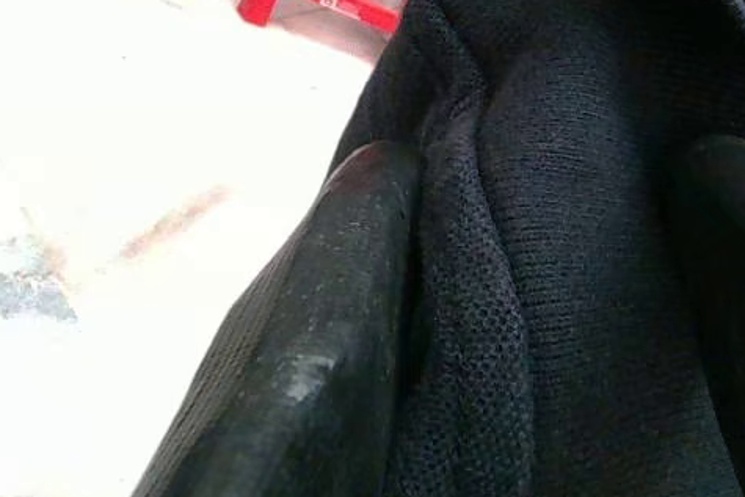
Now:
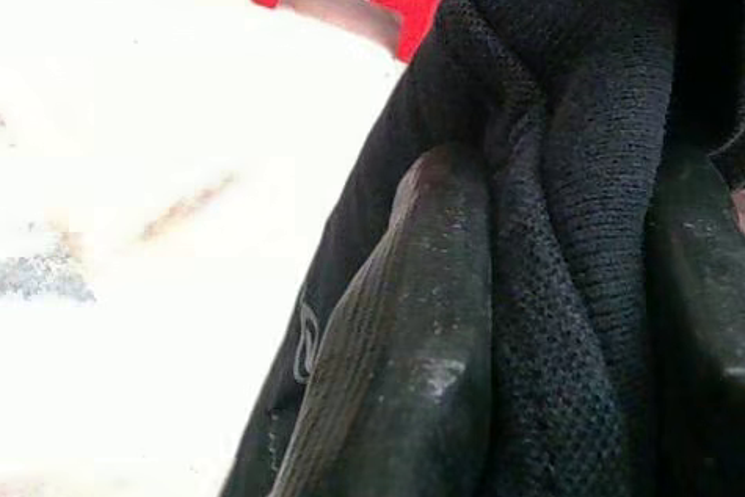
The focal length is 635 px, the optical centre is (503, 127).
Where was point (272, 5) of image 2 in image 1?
[262, 23]
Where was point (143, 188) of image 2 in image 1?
[128, 205]
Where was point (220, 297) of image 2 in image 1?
[204, 315]
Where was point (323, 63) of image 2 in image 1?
[313, 81]
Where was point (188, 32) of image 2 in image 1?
[178, 48]
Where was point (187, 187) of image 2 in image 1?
[173, 204]
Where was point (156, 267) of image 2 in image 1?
[139, 284]
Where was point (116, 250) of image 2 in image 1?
[99, 267]
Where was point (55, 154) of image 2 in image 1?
[39, 169]
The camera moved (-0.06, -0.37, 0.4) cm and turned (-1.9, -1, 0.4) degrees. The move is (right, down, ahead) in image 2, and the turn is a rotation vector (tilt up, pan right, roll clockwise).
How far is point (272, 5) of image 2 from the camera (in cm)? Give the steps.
Match in image 1: (262, 23)
Lens distortion: small
With the camera's turn undone = (262, 23) rotated by (1.9, 1, -0.4) degrees = (272, 4)
Disparity in y = 4 - 5 = -1 px, too small to triangulate
Estimated depth ≈ 111.7 cm
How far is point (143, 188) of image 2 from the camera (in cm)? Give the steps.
Match in image 1: (128, 205)
Lens distortion: small
With the camera's turn undone = (128, 205) rotated by (1.9, 1, -0.4) degrees = (145, 186)
Disparity in x = 145 - 143 = 2 px, too small to triangulate
Estimated depth ≈ 83.4 cm
